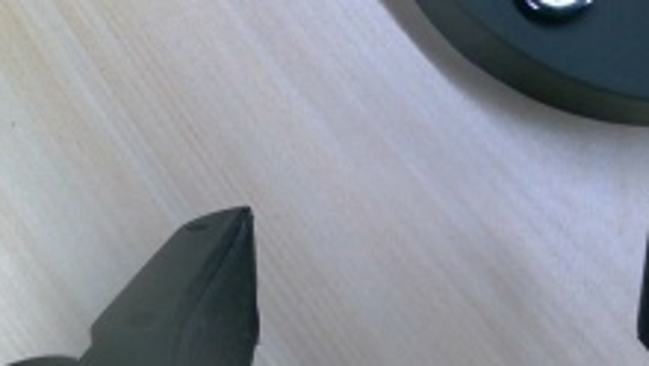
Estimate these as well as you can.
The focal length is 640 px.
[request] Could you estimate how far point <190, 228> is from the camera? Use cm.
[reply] 9.8 cm.
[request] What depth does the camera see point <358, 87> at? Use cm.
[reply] 17.1 cm.
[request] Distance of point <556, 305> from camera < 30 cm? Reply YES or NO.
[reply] YES.
